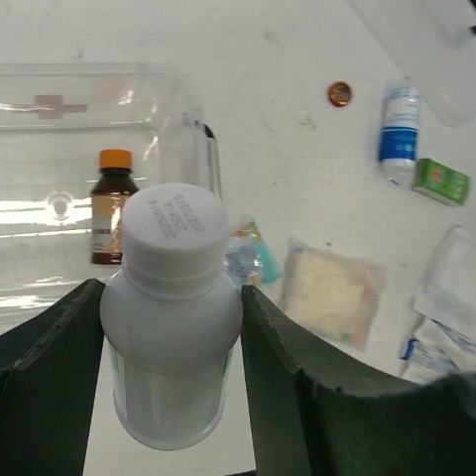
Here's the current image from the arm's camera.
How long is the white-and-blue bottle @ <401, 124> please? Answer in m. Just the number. 0.102
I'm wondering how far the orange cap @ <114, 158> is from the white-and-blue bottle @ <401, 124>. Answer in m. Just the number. 0.296
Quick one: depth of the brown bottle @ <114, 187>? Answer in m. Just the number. 0.362
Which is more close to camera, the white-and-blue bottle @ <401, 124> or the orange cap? orange cap
